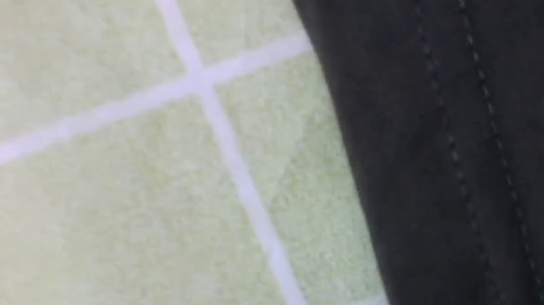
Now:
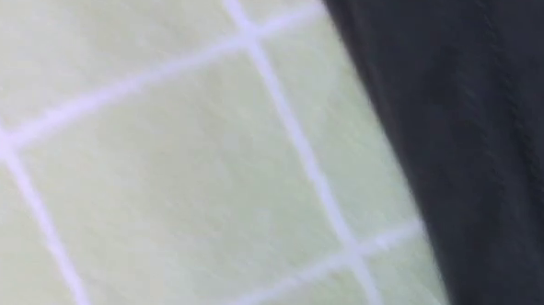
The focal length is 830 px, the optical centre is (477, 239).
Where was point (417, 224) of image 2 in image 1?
[384, 301]
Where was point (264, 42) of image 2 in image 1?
[218, 87]
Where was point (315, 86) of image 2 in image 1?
[274, 140]
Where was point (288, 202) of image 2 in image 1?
[234, 269]
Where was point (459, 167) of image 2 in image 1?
[435, 242]
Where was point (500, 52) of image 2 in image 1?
[490, 116]
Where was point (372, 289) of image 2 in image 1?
out of view
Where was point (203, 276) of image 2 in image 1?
out of view
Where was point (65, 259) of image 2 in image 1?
out of view
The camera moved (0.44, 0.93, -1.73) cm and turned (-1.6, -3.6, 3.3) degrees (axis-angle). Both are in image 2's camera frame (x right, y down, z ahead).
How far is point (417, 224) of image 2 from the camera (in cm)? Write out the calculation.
Same point in image 1: (384, 301)
Lens distortion: small
Corrected for the turn = (384, 301) rotated by (1.6, 3.6, -3.3) degrees = (440, 281)
Parallax in y = 281 − 224 = 57 px
Pixels from centre = 281 − 239 = 42 px
Depth = (focal length × move down − pixels from centre × move ahead) / parallax = (830 × 0.93 − 42 × (-1.73)) / 57 = (771.9 − (-72.66)) / 57 = 844.56 / 57 = 14.8 cm
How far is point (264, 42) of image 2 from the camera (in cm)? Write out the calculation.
Same point in image 1: (218, 87)
Lens distortion: small
Corrected for the turn = (218, 87) rotated by (1.6, 3.6, -3.3) degrees = (264, 79)
Parallax in y = 79 − 42 = 37 px
Pixels from centre = 79 − 239 = -160 px
Depth = (focal length × move down − pixels from centre × move ahead) / parallax = (830 × 0.93 − (-160) × (-1.73)) / 37 = (771.9 − 276.8) / 37 = 495.1 / 37 = 13.4 cm
